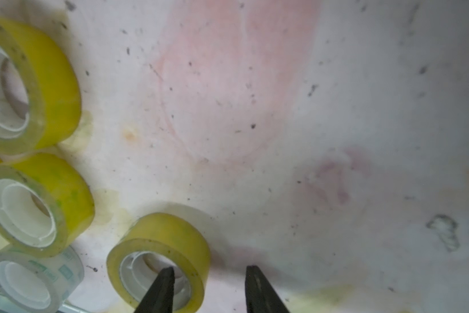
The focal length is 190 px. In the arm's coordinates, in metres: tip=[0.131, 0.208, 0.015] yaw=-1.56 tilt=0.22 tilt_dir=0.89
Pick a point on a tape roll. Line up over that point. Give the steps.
Tape roll: pixel (170, 235)
Spot straight below the gripper: (208, 278)
Offset right in the picture ≈ -0.017 m
Offset up in the picture ≈ 0.024 m
Picture right, in the arm's axes = (cos(yaw), sin(yaw)) = (cos(-1.56), sin(-1.56)) = (0.011, -1.000)
Picture up, in the arm's axes = (-sin(yaw), cos(yaw)) = (1.000, 0.011)
Move = offset right × picture right + offset up × picture up = -0.017 × (0.011, -1.000) + 0.024 × (1.000, 0.011) = (0.024, 0.017) m
Target = tip + move = (0.131, 0.208) + (0.024, 0.017) = (0.155, 0.225) m
Distance to move = √(0.024² + 0.017²) = 0.029 m
Lined up before the move (within 0.02 m)? 0.029 ≥ 0.02, so no
